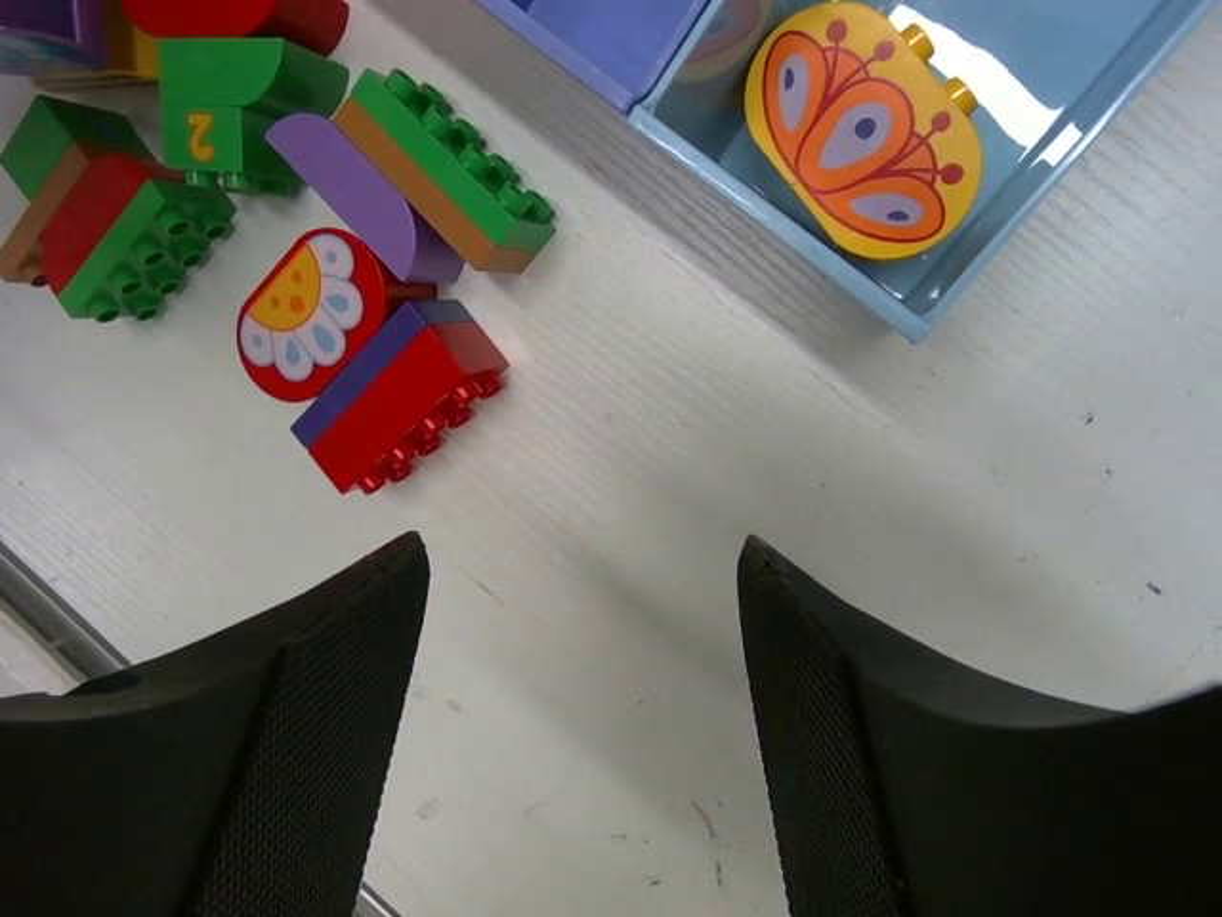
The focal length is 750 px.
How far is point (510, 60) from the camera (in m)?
0.23
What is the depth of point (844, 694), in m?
0.08
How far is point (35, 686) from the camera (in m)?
0.36
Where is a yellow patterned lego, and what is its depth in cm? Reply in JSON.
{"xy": [863, 128], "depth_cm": 17.4}
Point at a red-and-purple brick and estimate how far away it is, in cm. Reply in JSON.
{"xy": [401, 390], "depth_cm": 23.2}
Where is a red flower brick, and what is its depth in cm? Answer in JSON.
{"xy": [306, 314], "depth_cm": 23.5}
